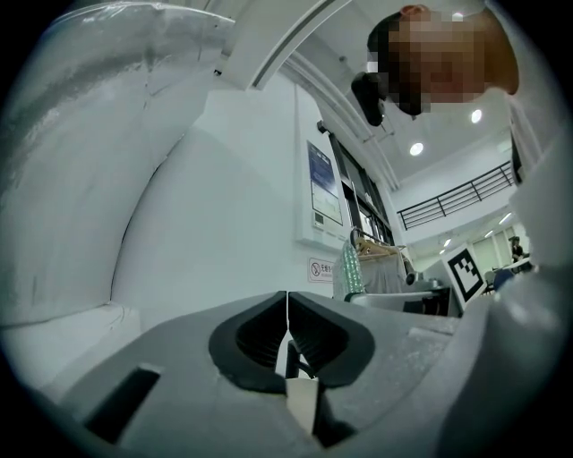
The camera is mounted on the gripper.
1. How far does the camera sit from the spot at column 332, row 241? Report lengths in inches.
28.5 inches
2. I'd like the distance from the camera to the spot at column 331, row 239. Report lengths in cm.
72.3 centimetres
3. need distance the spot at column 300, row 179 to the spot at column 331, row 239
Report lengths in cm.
38.0 centimetres
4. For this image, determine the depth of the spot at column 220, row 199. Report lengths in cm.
43.5 centimetres
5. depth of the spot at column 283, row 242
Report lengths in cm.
55.8 centimetres
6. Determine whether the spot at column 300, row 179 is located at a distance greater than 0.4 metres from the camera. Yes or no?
yes
